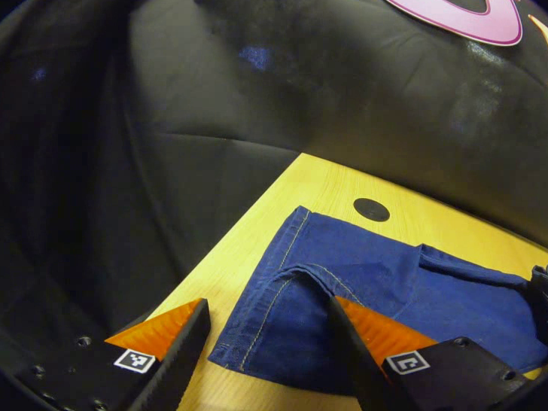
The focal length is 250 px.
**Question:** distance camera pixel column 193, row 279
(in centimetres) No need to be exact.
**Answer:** about 17cm

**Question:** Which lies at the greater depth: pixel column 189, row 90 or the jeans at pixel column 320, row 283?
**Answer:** pixel column 189, row 90

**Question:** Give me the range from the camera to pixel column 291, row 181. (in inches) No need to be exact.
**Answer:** about 13in

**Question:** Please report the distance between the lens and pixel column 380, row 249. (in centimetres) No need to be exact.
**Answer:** about 22cm

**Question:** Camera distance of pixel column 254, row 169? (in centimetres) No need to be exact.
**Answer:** about 47cm

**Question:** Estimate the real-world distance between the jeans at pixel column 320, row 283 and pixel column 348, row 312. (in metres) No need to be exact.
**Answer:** about 0.04m

